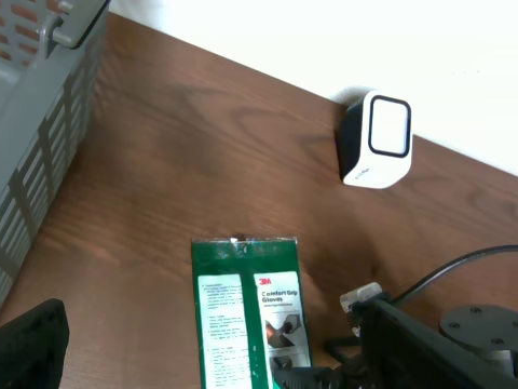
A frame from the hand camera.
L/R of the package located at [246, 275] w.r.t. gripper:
Right
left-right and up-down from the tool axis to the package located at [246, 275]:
Right: 42 mm, down: 209 mm
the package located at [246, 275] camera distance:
437 mm
